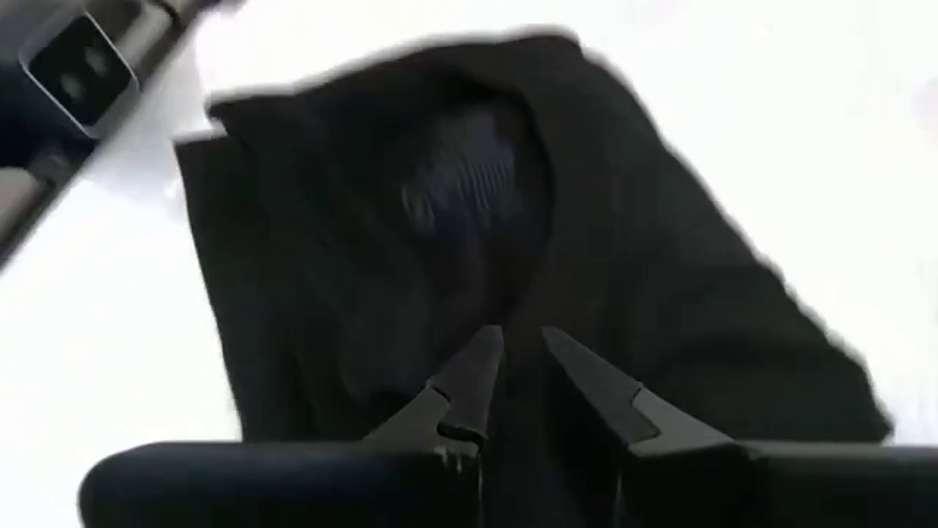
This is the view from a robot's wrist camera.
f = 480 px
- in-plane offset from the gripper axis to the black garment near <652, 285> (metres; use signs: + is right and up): 0.069, -0.024
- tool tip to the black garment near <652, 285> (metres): 0.119
